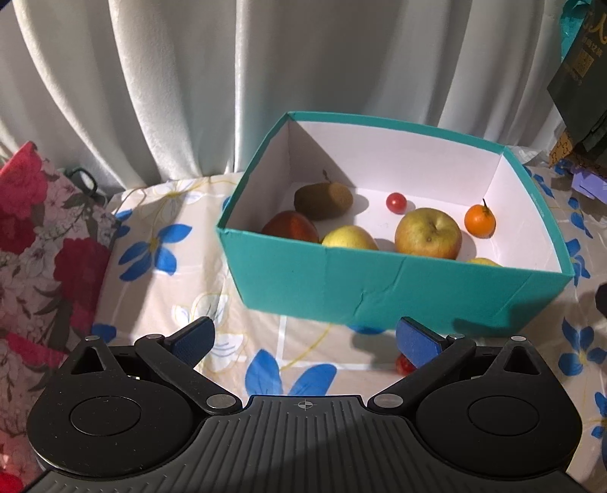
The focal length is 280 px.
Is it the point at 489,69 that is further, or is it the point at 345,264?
the point at 489,69

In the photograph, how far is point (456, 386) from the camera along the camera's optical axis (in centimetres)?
6.2

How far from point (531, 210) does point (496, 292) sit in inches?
5.11

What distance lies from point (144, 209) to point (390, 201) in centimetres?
34.5

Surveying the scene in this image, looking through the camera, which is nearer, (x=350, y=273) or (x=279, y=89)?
(x=350, y=273)

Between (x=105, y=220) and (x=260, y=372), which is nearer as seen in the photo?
(x=260, y=372)

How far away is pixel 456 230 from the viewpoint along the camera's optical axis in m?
0.25

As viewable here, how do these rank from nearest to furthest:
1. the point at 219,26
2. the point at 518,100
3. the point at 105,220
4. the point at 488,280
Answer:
1. the point at 488,280
2. the point at 219,26
3. the point at 105,220
4. the point at 518,100

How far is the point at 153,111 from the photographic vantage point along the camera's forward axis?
11.86 inches

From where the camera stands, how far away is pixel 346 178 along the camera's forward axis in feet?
1.22

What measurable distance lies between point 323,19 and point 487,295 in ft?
1.15

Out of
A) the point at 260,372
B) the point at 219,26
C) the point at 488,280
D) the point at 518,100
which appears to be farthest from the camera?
the point at 518,100

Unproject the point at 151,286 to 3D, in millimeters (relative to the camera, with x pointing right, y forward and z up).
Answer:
(-172, 287, -41)

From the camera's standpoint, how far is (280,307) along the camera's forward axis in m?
0.25

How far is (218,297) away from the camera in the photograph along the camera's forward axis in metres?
0.28

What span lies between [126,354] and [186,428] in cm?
4.4

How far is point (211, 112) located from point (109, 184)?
8.89 inches

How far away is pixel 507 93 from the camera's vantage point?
13.92 inches

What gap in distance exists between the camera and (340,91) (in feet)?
1.19

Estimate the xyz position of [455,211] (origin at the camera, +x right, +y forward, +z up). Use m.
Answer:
(0.210, 0.351, 0.054)

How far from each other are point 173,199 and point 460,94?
0.49m

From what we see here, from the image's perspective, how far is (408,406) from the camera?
0.06 metres

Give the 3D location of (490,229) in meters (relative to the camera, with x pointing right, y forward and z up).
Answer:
(0.235, 0.300, 0.025)
